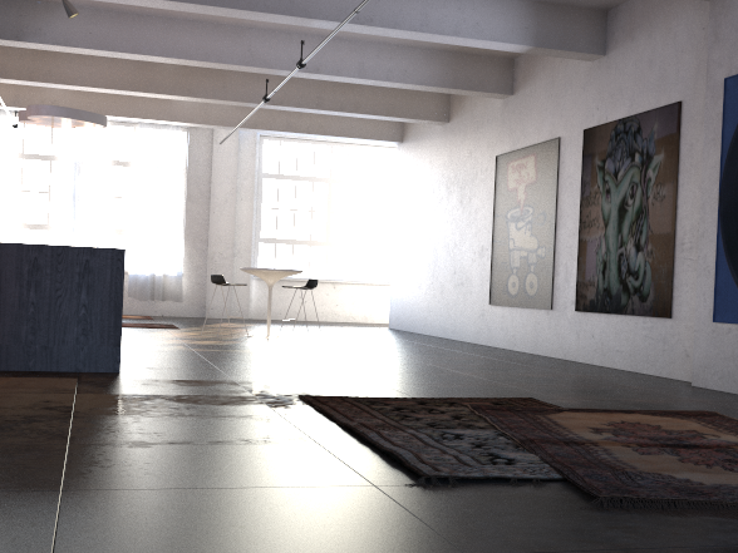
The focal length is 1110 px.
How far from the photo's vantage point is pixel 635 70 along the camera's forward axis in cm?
1156

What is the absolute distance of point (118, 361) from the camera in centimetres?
883

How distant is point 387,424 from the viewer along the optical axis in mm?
5935

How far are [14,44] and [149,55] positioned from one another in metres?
1.56

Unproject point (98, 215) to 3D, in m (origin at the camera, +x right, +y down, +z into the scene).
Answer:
(-5.17, -1.18, 22.12)

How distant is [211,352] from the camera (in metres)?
11.7

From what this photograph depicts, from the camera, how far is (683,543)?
333 centimetres

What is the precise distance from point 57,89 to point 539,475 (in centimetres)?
1651

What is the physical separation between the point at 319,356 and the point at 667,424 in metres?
5.89

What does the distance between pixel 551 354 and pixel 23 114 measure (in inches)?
287

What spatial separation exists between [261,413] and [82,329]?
2.84m

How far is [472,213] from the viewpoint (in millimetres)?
16589

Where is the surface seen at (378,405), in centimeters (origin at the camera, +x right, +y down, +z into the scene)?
(6, 80, 688)

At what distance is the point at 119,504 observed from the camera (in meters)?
3.71

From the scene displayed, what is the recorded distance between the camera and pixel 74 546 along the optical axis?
3.13m

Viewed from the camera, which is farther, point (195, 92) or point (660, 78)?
point (195, 92)

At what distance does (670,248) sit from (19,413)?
666 cm

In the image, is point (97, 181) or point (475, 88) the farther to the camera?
point (97, 181)

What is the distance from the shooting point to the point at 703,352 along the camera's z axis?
31.2 feet

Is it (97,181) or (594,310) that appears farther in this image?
(97,181)

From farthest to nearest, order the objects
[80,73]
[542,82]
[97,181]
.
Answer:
[97,181]
[80,73]
[542,82]

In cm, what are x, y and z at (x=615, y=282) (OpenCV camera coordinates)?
(265, 7, 1176)

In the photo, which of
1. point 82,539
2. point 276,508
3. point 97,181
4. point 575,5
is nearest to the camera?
point 82,539
